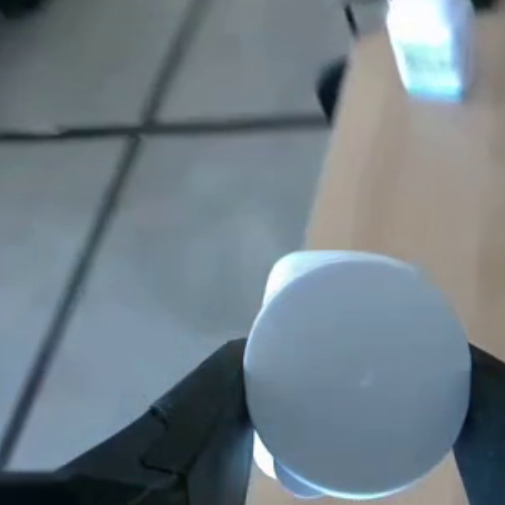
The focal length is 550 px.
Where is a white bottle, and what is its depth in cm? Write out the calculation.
Position in the image: (432, 12)
Endpoints: (390, 34), (472, 34)
Span in the image = 472 - 390 = 82 px
Actual span ≈ 5.3 cm
Depth = focal length · actual span / span in the image = 550 · 5.3 / 82 = 35.5 cm
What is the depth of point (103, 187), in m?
1.93
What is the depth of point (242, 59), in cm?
196.4
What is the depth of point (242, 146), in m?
1.77
